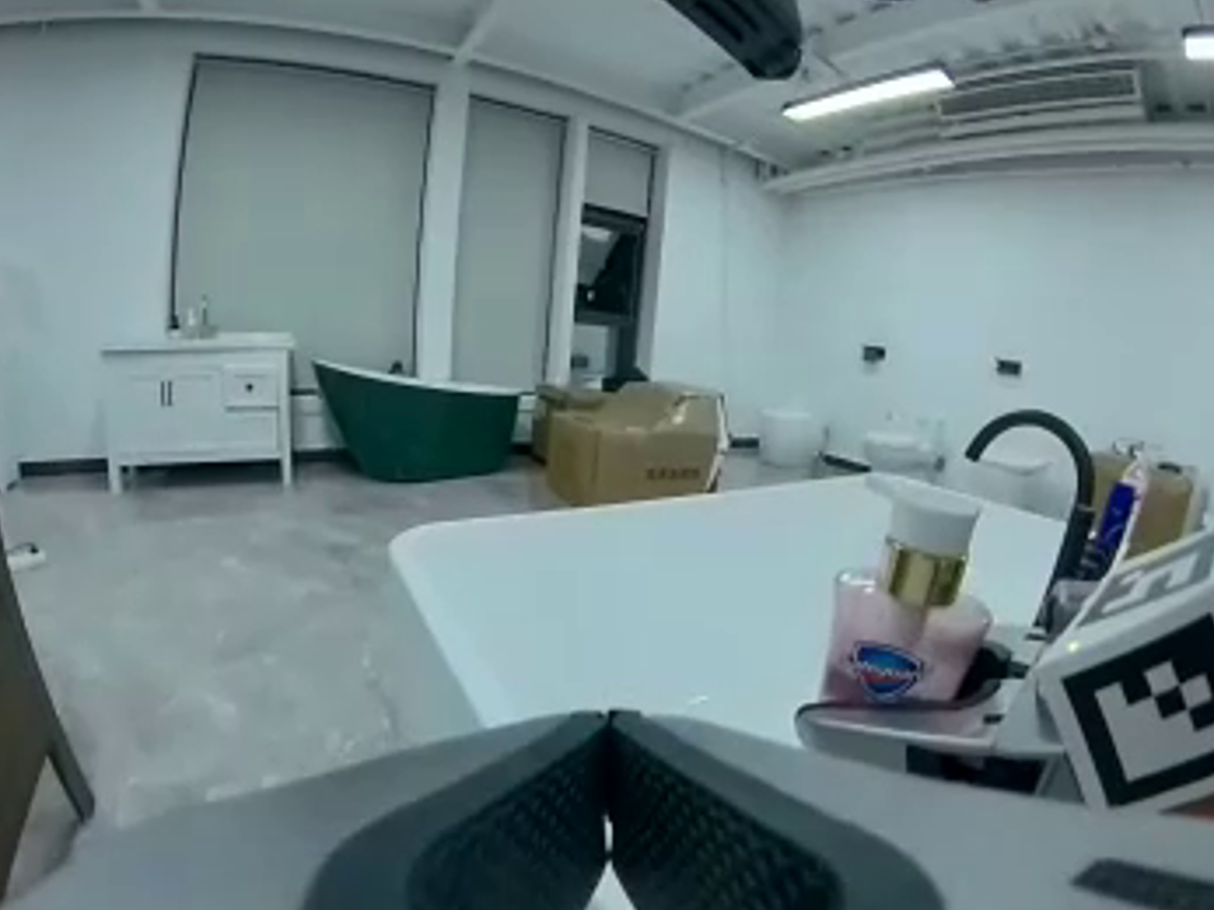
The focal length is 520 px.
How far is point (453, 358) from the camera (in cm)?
362.8
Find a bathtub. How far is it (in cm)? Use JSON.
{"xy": [411, 432], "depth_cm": 284.3}
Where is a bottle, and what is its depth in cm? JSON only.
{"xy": [907, 635], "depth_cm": 19.8}
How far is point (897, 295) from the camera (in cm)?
382.4
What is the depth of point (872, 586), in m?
0.211
